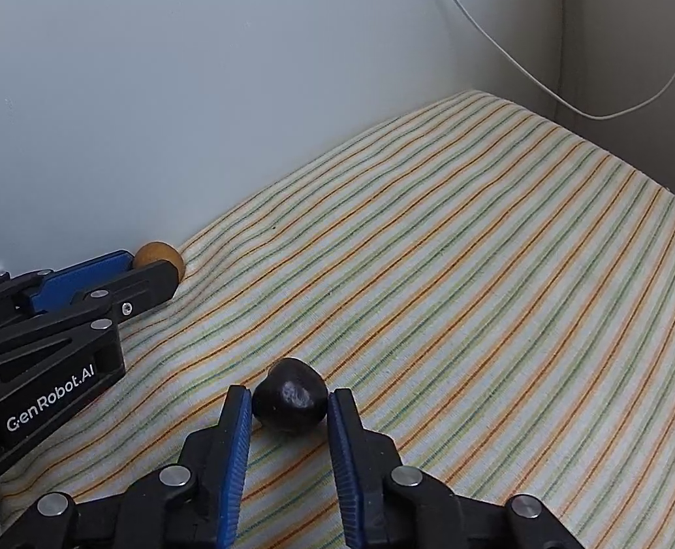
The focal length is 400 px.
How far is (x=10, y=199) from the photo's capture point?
0.428ft

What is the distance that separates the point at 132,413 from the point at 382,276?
0.111m

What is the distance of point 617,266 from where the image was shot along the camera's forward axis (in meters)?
0.141

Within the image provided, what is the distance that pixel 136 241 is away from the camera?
18.6 cm

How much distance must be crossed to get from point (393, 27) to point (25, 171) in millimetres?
207

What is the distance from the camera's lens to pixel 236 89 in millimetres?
174

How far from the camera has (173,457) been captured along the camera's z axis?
0.383 feet

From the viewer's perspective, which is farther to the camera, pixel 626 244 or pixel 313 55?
pixel 313 55

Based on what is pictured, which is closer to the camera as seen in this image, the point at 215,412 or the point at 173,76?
the point at 215,412

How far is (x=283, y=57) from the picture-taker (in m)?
0.177

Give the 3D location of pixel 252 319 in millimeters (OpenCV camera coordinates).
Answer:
(-33, 17, 153)

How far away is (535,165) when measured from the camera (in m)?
0.189

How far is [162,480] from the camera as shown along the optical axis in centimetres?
6.9

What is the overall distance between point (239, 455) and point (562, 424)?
0.099 m

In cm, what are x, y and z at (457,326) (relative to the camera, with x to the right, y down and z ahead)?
(4.3, 1.8, 13.8)

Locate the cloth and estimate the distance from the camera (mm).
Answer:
[511, 291], 144 mm

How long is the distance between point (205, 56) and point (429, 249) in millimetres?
129
